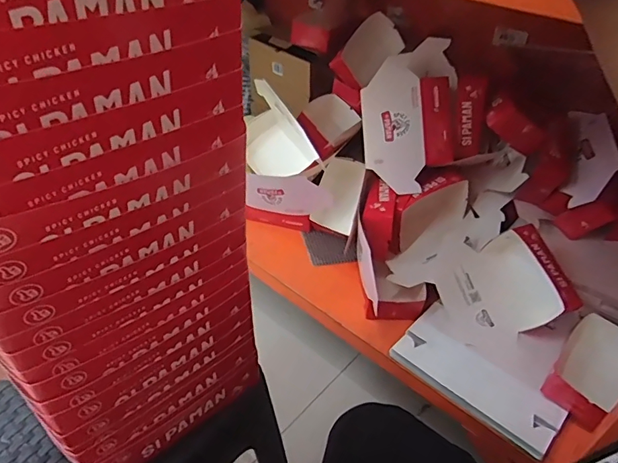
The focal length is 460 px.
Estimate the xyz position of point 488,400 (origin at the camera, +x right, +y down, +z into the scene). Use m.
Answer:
(0.301, 0.284, 0.779)

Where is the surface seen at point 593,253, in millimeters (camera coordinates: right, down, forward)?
(586, 45, 956)

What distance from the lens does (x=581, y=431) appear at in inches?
29.65

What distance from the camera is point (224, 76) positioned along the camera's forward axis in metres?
0.27

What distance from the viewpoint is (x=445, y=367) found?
82.3 centimetres

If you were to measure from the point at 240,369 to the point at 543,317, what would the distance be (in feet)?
2.18

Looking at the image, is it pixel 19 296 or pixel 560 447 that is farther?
pixel 560 447

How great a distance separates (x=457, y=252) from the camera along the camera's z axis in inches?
37.41

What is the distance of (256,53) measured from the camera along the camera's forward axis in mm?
1330

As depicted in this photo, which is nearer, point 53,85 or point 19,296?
point 53,85

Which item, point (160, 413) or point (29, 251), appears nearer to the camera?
point (29, 251)

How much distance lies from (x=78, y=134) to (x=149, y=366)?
0.679ft

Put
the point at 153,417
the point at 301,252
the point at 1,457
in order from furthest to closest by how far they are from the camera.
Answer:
the point at 301,252 > the point at 1,457 > the point at 153,417

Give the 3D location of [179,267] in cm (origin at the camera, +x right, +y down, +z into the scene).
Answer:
(-9.4, 2.6, 33.4)

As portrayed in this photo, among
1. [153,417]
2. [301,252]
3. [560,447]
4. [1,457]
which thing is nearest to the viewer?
[153,417]

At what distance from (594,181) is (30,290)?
97.1cm

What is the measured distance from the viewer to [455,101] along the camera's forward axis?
933 mm

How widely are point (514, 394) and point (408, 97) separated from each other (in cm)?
58.7

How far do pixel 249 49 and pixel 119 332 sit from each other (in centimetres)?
118.7

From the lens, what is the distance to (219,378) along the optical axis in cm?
44.4

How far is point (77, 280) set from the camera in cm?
27.8

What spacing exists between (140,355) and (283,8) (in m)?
1.45

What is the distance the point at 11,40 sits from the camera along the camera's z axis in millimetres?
188
